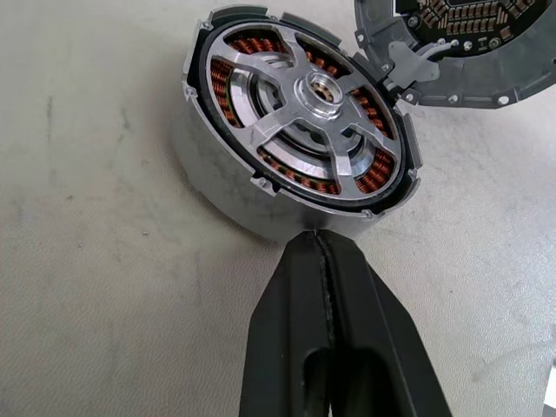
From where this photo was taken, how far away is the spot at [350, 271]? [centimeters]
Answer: Looks like 6.8 centimeters.
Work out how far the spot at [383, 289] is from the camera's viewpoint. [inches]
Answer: Estimated at 2.7 inches.
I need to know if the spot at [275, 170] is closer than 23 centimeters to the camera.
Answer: yes
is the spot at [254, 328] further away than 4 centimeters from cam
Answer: yes
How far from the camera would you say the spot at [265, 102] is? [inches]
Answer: The spot at [265, 102] sits about 4.2 inches away.
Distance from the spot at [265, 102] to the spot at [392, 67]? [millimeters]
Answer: approx 62 millimeters
